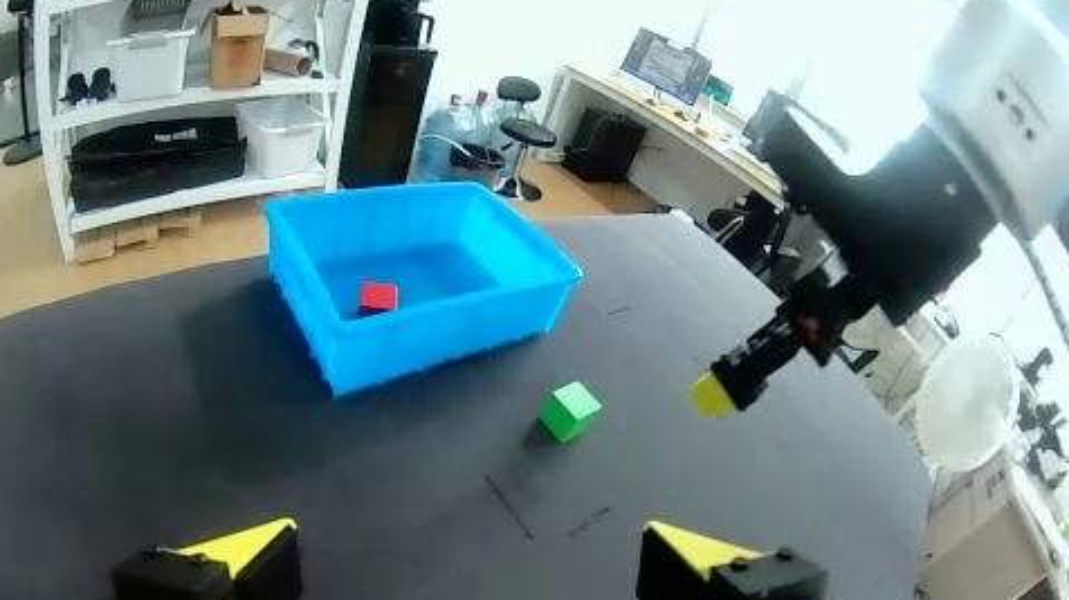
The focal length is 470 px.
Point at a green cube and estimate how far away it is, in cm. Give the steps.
Pixel: (569, 412)
Endpoints: (549, 430), (589, 391)
Size in pixels = √((589 − 549)² + (430 − 391)²) = 56 px
True size ≈ 4.2 cm
Depth = focal length × true size / size in pixels = 470 × 4.2 / 56 = 35.2 cm
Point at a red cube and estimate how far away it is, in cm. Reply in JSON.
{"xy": [380, 295], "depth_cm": 36.1}
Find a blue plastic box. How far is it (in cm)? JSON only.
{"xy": [508, 295], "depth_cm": 35.1}
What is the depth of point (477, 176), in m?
2.050
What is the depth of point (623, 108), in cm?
265.2
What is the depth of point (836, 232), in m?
0.155
